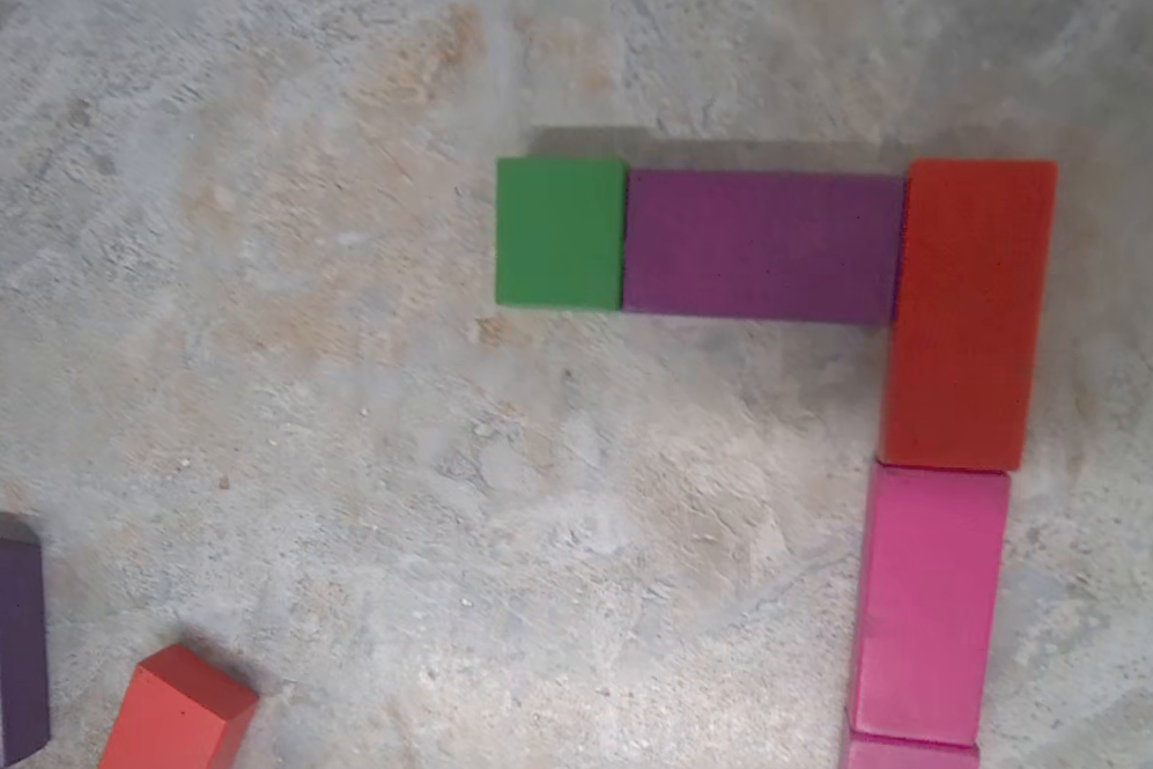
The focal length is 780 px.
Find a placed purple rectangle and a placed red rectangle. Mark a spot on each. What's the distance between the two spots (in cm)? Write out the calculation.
Placed purple rectangle: pixel (747, 244), depth: about 17.2 cm
Placed red rectangle: pixel (978, 206), depth: about 16.3 cm
Gap in the image plane: about 4.8 cm
Depth gap = 17.2 - 16.3 = 0.9 cm
Straight-line distance = sqrt(gap in the image plane^2 + depth gap^2) = sqrt(4.8^2 + 0.9^2) = 4.9 cm
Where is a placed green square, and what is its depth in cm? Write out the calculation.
Position in the image: (562, 197)
Edges: (498, 230), (624, 234)
Size in the image = sqrt((624 - 498)^2 + (234 - 230)^2) = 126 px
Real size: about 2.9 cm
Distance from the camera = focal length * real size / size in the image = 780 * 2.9 / 126 = 18.0 cm
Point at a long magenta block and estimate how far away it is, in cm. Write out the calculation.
Position in the image: (932, 510)
Edges: (914, 739), (941, 471)
Size in the image = sqrt((941 - 914)^2 + (739 - 471)^2) = 269 px
Real size: about 6.0 cm
Distance from the camera = focal length * real size / size in the image = 780 * 6.0 / 269 = 17.4 cm
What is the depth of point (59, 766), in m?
0.244
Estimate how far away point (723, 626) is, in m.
0.204
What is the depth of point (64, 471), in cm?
22.8
